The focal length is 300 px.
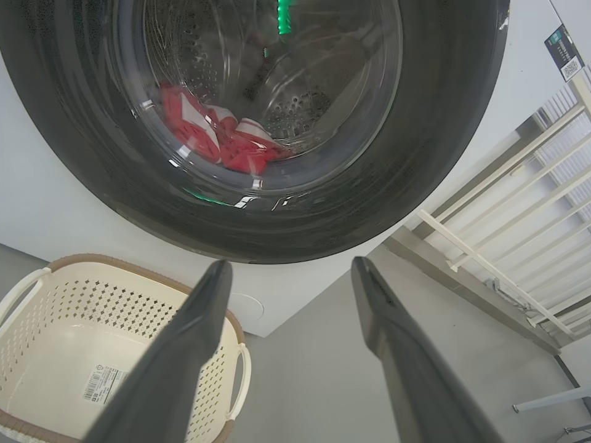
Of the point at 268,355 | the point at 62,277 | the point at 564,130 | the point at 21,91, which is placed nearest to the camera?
the point at 21,91

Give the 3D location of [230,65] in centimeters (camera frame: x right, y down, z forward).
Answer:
(-8.7, -21.0, 39.6)

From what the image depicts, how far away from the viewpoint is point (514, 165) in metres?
1.410

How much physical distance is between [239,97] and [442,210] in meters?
1.453

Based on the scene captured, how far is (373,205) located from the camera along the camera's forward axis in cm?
38.2

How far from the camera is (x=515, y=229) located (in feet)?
5.324

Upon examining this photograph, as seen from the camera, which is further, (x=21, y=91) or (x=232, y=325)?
(x=232, y=325)

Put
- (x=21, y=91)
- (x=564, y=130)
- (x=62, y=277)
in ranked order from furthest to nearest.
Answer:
1. (x=564, y=130)
2. (x=62, y=277)
3. (x=21, y=91)

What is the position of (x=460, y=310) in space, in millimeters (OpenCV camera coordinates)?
(875, 473, 1570)

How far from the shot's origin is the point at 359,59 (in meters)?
0.347

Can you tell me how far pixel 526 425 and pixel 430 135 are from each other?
1647mm

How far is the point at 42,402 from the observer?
1.236 feet

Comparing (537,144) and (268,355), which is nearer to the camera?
(268,355)

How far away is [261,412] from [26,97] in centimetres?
57.9

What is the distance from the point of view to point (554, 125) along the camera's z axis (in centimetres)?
127.1

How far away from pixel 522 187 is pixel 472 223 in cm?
29.6

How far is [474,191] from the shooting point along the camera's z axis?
1.490 meters

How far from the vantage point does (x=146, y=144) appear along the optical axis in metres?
0.352

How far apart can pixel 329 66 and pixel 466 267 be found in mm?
1850

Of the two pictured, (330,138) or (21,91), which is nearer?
(21,91)

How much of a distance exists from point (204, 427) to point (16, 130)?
1.427 feet

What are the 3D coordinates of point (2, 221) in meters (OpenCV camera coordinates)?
(-0.418, 0.001, 0.416)

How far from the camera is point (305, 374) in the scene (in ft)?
2.177
